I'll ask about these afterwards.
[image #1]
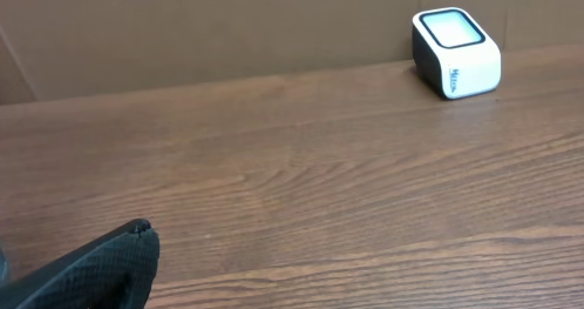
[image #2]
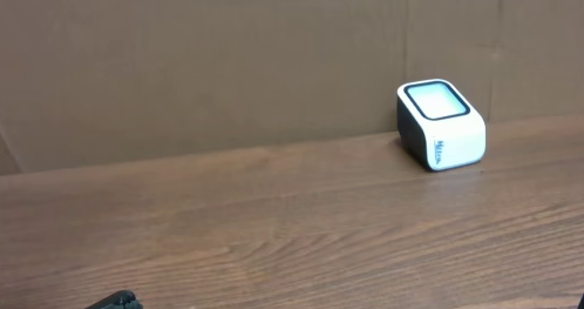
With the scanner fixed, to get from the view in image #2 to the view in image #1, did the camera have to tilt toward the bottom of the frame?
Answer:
yes
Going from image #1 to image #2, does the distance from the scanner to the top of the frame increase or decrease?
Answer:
increase
